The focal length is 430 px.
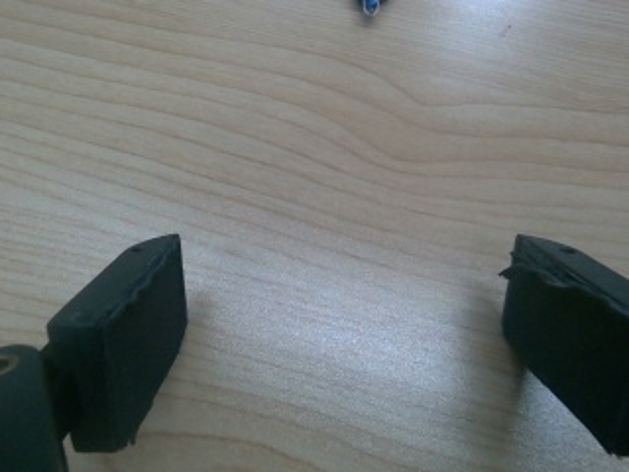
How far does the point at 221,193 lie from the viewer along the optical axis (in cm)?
12.1

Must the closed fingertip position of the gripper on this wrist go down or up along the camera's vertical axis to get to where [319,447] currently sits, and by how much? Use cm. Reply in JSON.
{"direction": "down", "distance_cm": 3.9}

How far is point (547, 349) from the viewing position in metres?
0.077

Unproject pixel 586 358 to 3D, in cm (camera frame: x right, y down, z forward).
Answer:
(4.3, 1.9, 6.8)

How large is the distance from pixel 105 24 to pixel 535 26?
0.161 metres

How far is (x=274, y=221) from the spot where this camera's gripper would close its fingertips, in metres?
0.022

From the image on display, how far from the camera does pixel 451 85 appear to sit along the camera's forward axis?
0.144 metres

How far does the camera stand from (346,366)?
0.099 meters

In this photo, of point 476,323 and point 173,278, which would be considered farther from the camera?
point 476,323

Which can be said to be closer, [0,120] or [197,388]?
[197,388]

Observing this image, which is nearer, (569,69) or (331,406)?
(331,406)

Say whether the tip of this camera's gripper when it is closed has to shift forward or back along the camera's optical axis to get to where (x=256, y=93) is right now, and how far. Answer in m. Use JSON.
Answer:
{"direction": "forward", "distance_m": 0.029}

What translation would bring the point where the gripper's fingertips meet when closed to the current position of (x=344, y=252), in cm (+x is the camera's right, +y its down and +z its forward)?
(0.1, -0.2, 0.1)

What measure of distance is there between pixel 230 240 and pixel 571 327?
7.9 centimetres

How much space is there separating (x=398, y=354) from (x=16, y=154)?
125mm

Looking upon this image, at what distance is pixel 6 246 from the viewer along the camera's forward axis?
0.367 feet

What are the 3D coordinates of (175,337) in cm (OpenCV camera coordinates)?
(-3.0, 2.2, 9.2)

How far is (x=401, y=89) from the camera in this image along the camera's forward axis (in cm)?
14.3

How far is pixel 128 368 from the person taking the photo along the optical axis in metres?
0.065

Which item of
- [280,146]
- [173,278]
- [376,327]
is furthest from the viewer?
[280,146]

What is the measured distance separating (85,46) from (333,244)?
11.9 cm

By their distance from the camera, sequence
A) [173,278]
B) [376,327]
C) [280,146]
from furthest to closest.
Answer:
[280,146] > [376,327] > [173,278]

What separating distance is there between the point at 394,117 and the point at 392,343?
73 mm

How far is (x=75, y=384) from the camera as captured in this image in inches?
2.38

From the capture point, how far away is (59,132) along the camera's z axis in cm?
13.2

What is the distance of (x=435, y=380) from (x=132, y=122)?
4.54 inches

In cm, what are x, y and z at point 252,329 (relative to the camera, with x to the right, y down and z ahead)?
(-1.5, 2.2, 10.3)
